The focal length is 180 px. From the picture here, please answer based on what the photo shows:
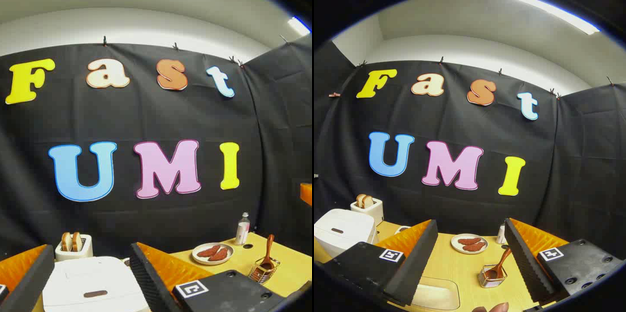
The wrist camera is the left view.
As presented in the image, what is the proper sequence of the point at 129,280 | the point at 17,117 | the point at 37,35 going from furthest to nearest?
1. the point at 37,35
2. the point at 17,117
3. the point at 129,280

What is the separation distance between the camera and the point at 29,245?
2.142 feet

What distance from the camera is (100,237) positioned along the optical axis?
774 mm

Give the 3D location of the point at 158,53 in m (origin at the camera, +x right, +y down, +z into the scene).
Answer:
(0.082, -0.721, 0.988)

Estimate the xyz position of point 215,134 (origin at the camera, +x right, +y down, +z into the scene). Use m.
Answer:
(0.364, -0.143, 1.034)

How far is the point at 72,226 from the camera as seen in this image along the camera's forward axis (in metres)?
0.75

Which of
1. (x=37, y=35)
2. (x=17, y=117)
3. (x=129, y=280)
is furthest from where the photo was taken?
(x=37, y=35)

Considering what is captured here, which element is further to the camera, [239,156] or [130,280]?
[239,156]

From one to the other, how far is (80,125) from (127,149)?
26.0 cm

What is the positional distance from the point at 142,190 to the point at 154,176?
9.5 centimetres

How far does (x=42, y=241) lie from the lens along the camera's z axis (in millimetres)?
682

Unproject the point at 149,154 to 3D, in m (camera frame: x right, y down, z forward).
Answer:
(-0.031, -0.011, 0.889)

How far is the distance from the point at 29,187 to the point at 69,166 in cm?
24.2

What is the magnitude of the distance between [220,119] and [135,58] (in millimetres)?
649

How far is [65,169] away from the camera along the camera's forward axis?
761mm

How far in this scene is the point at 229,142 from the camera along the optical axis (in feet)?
3.48

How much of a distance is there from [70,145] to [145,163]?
377 mm

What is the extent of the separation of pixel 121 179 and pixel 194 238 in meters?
0.58

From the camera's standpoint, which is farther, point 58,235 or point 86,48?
point 86,48

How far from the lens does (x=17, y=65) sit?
2.337 ft

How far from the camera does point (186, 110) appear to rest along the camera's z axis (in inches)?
38.91

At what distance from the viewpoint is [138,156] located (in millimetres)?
881

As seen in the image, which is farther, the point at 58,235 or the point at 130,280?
the point at 58,235
